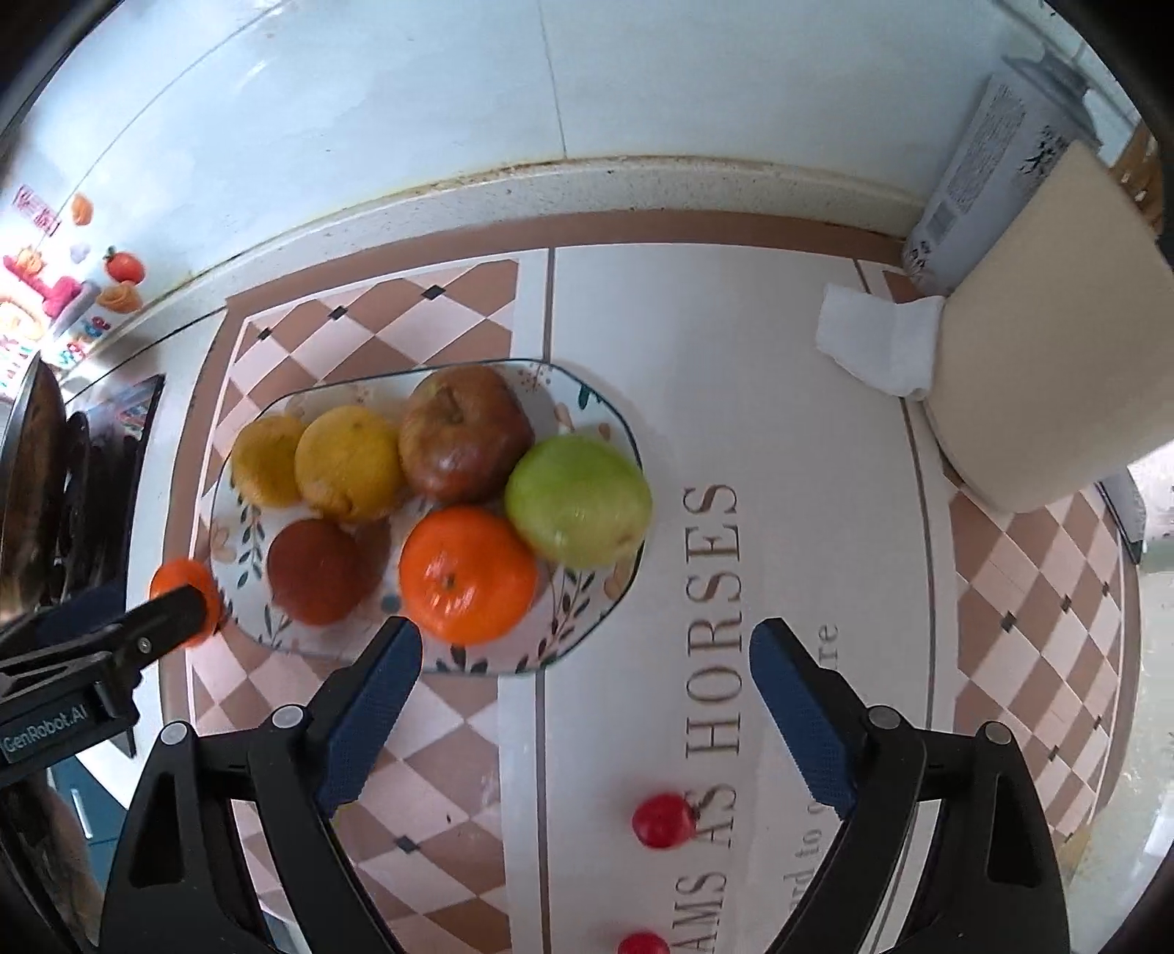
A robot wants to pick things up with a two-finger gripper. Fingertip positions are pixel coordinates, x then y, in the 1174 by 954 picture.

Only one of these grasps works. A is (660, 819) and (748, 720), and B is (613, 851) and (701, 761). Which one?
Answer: B

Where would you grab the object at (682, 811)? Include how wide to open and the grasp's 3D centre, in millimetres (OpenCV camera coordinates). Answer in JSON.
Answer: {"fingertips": [[611, 822], [712, 804]], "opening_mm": 52, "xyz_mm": [40, 160, 187]}

